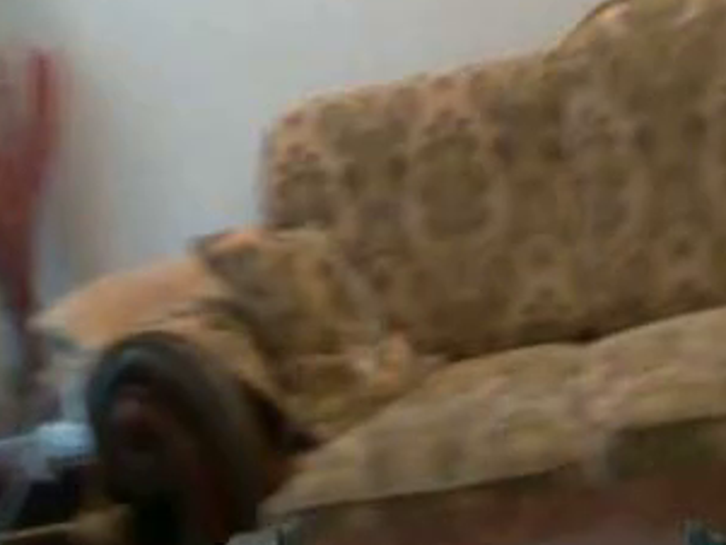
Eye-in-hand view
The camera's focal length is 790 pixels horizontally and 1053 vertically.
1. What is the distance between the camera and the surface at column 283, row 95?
The surface at column 283, row 95 is at a depth of 218.8 cm.
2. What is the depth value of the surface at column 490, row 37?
The surface at column 490, row 37 is at a depth of 202.0 cm.
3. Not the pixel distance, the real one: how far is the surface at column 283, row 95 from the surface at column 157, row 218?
Measured in 3D, the distance from the surface at column 283, row 95 to the surface at column 157, row 218 is 46.5 cm.
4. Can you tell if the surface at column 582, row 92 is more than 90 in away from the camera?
nope
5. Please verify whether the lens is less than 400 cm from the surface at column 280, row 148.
yep
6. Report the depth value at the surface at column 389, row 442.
The estimated depth of the surface at column 389, row 442 from the camera is 127.0 cm.
